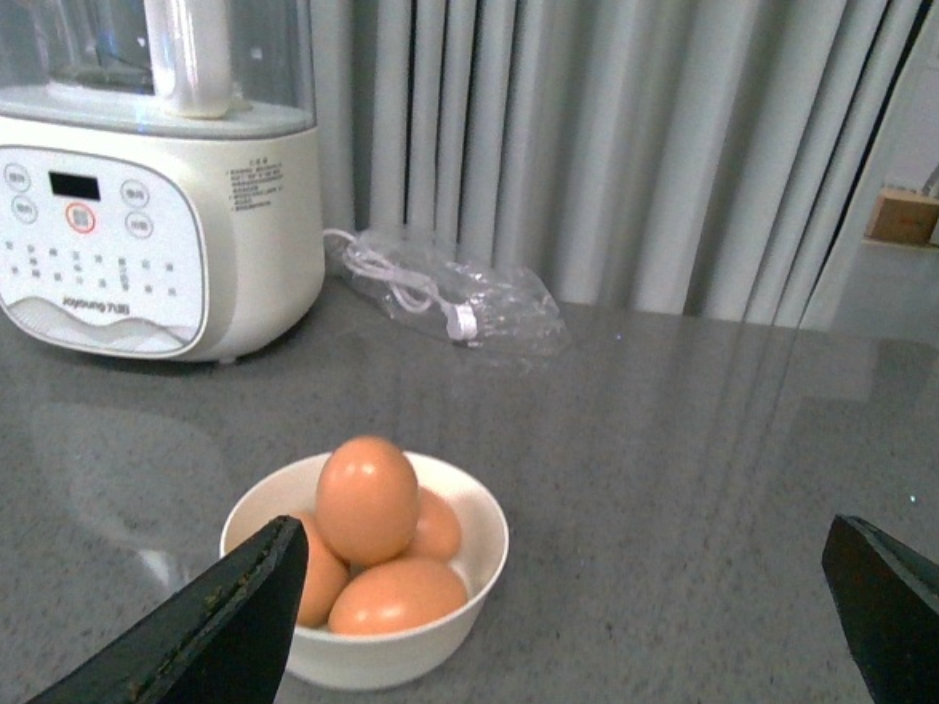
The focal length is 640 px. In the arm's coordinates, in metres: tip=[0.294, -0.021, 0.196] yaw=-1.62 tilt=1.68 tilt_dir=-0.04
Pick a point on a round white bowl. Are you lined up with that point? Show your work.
Round white bowl: at (392, 650)
Where the gripper would land if lowered vertically: below the image
Gap right in the image ≈ -0.037 m
Gap up in the image ≈ 0.088 m
Image right, in the arm's axes = (cos(yaw), sin(yaw)) = (cos(-1.62), sin(-1.62)) = (-0.049, -0.999)
Image up, in the arm's axes = (-sin(yaw), cos(yaw)) = (0.999, -0.049)
Move = gap right * image right + gap up * image up = -0.037 * (-0.049, -0.999) + 0.088 * (0.999, -0.049) = (0.090, 0.033) m
Target = tip + move = (0.294, -0.021) + (0.090, 0.033) = (0.384, 0.012) m
Distance to move = sqrt(0.090^2 + 0.033^2) = 0.096 m
Lined up (within 0.02 m)? 0.096 >= 0.02, so no
